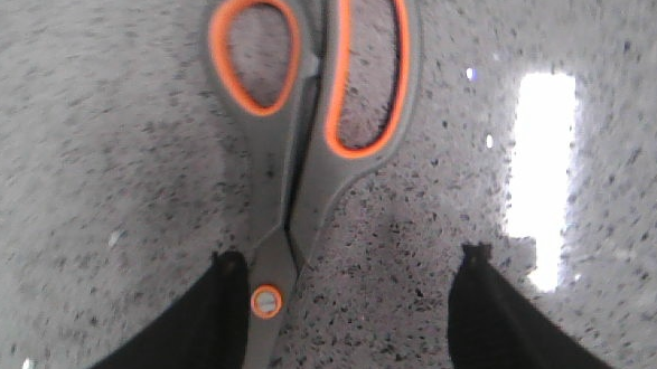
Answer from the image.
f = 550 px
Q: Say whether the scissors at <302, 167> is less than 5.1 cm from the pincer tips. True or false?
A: false
